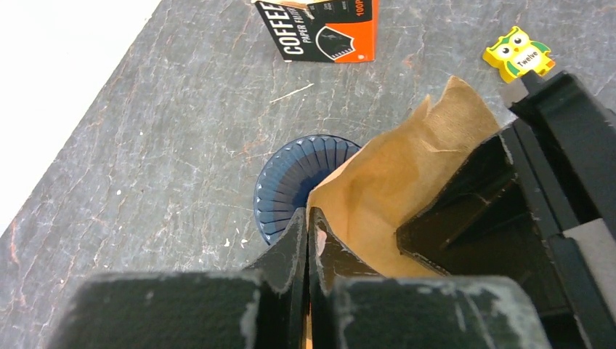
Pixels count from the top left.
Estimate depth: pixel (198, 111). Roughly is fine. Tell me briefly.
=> I'd estimate 19in.
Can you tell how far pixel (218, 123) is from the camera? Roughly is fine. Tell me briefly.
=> About 19in from the camera.
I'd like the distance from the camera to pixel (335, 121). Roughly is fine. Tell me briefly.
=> Depth: 17in.
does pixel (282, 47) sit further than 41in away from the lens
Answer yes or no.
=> No.
